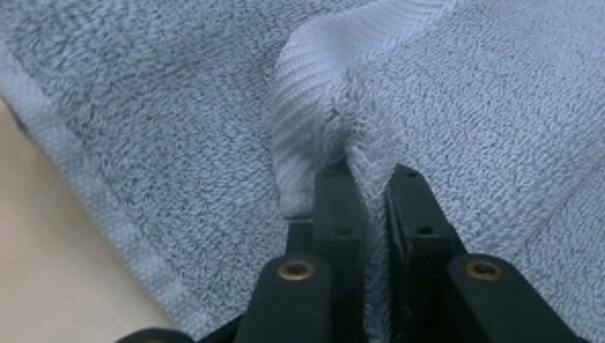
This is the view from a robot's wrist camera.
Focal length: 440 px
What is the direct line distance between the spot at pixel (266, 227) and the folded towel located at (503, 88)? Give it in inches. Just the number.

3.8

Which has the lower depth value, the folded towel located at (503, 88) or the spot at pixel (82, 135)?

spot at pixel (82, 135)

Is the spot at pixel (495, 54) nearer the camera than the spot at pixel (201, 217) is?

no

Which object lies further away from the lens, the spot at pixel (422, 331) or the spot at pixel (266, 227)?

spot at pixel (266, 227)

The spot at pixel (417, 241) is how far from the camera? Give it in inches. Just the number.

2.9

